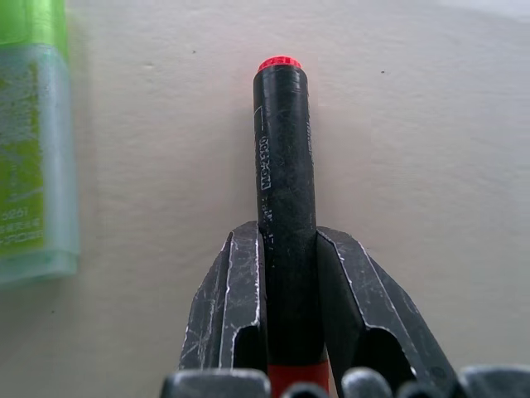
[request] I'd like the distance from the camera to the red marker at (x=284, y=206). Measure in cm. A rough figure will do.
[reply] approximately 9 cm
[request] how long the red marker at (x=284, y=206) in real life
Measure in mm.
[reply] approximately 89 mm
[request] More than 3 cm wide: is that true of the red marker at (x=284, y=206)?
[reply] no
